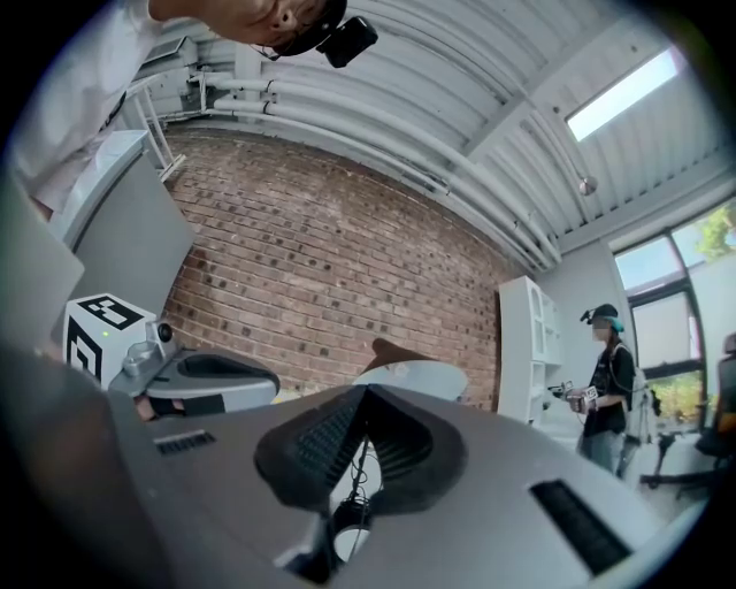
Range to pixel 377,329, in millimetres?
904 millimetres.
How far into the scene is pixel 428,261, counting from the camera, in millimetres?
1182 millimetres.
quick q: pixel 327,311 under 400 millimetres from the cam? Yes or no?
No.
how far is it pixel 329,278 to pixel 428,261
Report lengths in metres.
0.710 metres.
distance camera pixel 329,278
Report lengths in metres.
0.875 metres.
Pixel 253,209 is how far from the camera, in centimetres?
80.9 centimetres.
